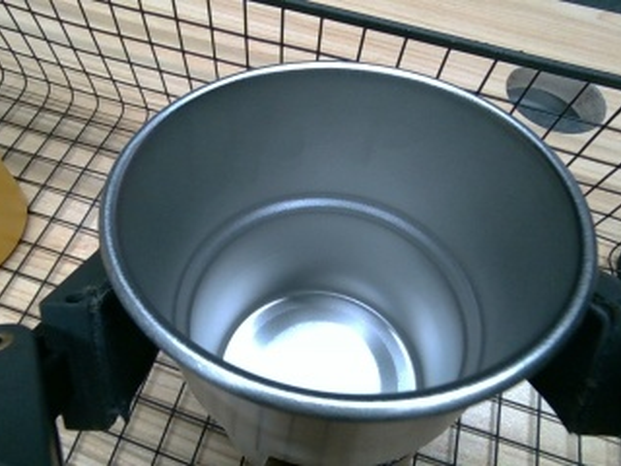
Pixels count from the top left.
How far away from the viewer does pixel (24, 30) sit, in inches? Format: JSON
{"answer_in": 8.6}
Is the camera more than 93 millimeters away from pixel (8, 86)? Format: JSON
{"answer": true}
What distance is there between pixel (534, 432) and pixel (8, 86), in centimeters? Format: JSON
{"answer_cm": 26.8}
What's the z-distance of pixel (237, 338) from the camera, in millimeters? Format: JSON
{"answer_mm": 115}
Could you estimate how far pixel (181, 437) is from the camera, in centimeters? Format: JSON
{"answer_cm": 13.4}
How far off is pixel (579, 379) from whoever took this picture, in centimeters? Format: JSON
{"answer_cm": 7.1}
